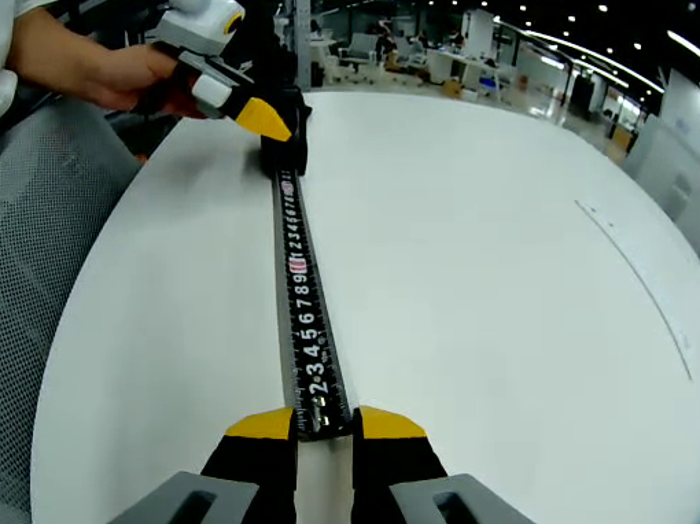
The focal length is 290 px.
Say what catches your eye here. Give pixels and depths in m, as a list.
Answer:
- blade [298,299]: 0.164 m
- case [288,157]: 0.259 m

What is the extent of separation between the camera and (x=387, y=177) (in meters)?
0.290

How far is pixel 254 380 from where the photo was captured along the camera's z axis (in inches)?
5.24

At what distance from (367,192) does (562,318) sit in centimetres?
20.0

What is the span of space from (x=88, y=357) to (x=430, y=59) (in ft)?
16.906

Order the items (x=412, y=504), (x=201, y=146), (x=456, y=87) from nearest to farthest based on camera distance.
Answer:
(x=412, y=504) < (x=201, y=146) < (x=456, y=87)

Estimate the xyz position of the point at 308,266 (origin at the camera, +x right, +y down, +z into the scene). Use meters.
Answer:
(-0.027, 0.003, 0.184)

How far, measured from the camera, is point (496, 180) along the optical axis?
30.8 cm

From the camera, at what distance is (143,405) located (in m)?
0.110

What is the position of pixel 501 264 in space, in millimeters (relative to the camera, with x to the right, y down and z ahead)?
(118, 1, 204)

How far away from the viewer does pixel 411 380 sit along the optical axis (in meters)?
0.139

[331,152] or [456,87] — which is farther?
[456,87]

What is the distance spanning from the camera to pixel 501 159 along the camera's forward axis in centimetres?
35.7

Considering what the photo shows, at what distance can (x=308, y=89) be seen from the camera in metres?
0.973

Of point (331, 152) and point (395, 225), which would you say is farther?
point (331, 152)

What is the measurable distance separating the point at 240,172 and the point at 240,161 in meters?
0.031

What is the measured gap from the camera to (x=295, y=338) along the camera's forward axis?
0.473 feet

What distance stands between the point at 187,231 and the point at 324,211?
0.390 ft
